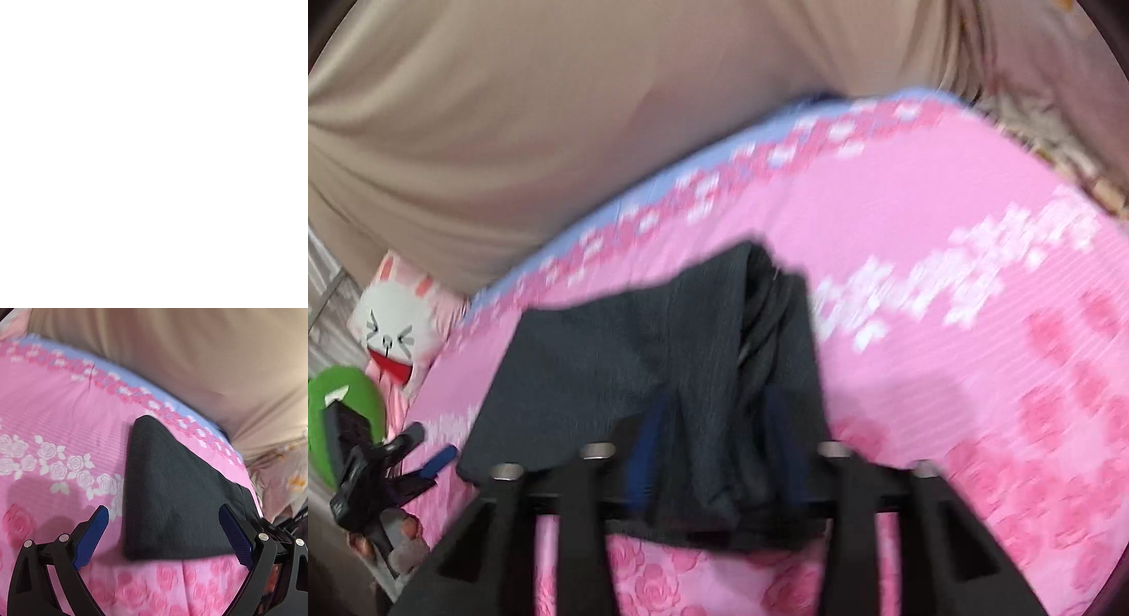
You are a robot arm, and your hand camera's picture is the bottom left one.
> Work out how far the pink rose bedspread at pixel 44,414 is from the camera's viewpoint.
About 15.7 centimeters
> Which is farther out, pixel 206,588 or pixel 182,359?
Pixel 182,359
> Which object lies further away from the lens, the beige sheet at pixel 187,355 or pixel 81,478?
The beige sheet at pixel 187,355
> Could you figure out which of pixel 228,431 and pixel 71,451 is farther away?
Pixel 228,431
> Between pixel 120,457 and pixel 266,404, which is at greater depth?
Pixel 266,404
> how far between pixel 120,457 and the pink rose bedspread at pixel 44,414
About 13.2 centimeters
